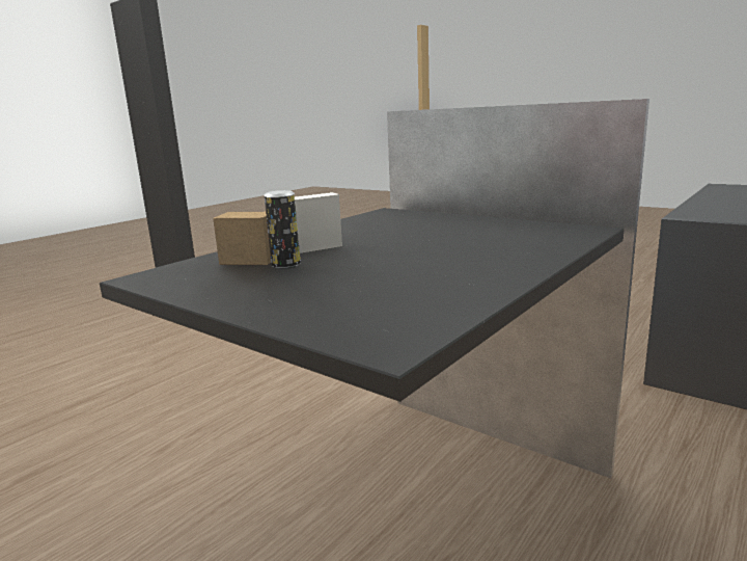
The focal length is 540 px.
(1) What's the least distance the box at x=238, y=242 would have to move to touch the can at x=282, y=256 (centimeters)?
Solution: 1
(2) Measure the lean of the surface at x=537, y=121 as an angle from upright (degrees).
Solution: 0
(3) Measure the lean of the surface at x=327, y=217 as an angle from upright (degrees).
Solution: 0
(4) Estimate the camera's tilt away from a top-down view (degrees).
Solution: 73
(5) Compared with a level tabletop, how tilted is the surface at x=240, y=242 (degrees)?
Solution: 90
